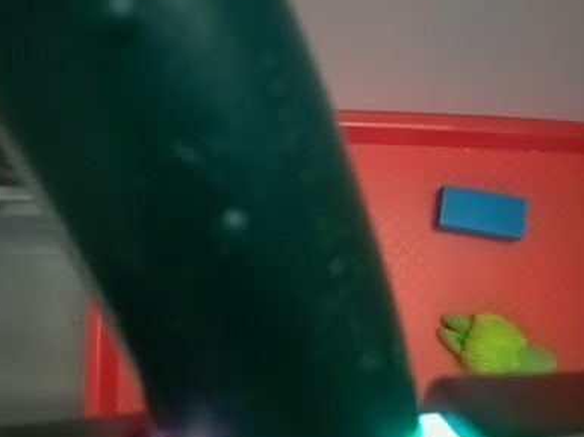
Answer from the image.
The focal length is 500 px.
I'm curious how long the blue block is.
6.0 centimetres
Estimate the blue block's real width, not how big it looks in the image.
2.9 centimetres
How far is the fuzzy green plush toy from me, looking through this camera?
31.5 centimetres
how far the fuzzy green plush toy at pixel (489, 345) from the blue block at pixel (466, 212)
9.1 centimetres
